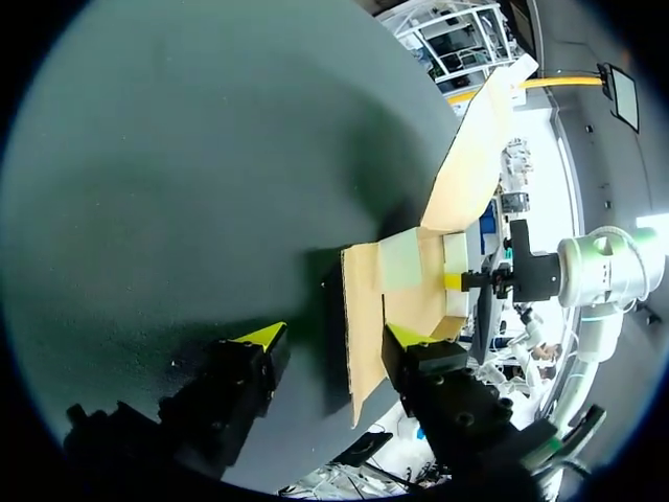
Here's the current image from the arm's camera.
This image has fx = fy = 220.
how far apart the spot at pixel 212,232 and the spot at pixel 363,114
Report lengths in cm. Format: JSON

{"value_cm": 17.9}

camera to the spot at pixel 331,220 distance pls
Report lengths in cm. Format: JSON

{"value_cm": 15.3}

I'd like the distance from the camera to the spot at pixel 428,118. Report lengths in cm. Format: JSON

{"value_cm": 34.5}

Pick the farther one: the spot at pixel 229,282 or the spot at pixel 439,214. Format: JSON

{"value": "spot at pixel 439,214"}

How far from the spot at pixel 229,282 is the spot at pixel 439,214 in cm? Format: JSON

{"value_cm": 16.8}

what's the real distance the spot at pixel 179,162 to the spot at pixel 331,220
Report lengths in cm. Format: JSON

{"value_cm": 10.5}

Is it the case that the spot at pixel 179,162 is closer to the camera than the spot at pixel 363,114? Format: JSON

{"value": true}

